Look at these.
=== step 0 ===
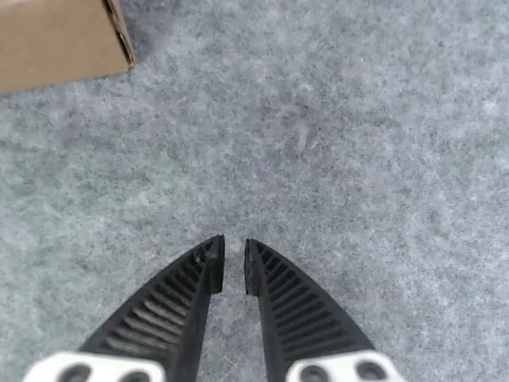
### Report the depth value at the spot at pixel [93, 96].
Approximately 0.181 m.

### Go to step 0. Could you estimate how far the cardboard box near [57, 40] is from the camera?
Approximately 0.146 m.

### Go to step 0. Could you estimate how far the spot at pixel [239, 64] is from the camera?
Approximately 0.191 m.

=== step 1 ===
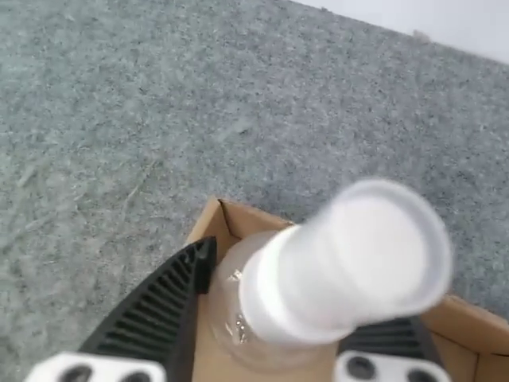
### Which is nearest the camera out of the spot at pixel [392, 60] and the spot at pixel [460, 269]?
The spot at pixel [460, 269].

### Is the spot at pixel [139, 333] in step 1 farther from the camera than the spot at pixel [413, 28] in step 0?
No.

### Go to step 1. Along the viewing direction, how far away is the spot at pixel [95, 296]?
Approximately 0.215 m.

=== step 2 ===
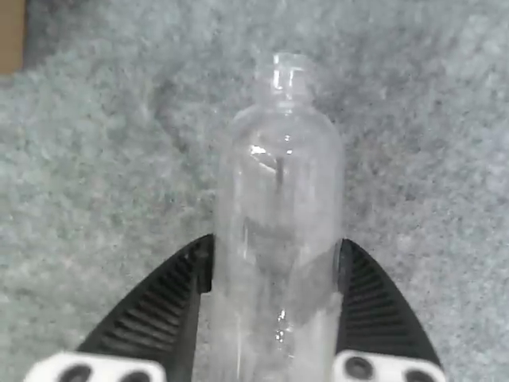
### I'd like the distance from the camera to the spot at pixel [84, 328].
Approximately 0.144 m.

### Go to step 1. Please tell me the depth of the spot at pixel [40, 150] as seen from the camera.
Approximately 0.246 m.

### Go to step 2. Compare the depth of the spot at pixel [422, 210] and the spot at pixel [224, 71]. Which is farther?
The spot at pixel [422, 210].

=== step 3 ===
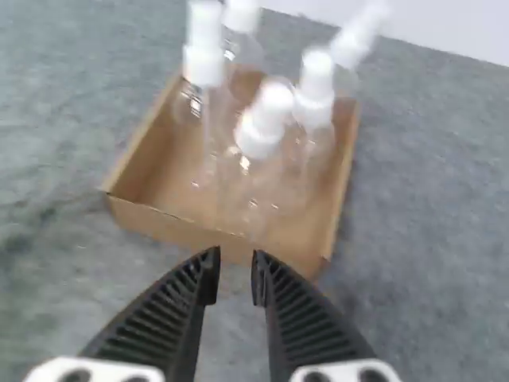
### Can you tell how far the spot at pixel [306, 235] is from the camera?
Approximately 0.338 m.

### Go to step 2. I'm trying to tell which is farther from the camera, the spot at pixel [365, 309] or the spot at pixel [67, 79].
The spot at pixel [67, 79].

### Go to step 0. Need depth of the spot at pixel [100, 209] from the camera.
Approximately 0.178 m.

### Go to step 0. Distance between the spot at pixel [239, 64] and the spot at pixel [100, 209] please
Approximately 0.104 m.

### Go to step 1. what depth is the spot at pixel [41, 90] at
Approximately 0.264 m.

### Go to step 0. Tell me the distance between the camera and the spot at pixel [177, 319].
Approximately 0.092 m.

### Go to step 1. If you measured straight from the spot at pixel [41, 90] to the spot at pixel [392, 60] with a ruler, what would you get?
Approximately 0.276 m.

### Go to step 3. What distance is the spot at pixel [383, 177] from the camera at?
Approximately 0.377 m.

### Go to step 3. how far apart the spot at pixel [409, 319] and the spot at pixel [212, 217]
Approximately 0.192 m.

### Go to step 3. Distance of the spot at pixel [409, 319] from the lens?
Approximately 0.301 m.

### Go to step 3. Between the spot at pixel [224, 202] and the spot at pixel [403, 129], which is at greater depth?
The spot at pixel [403, 129].

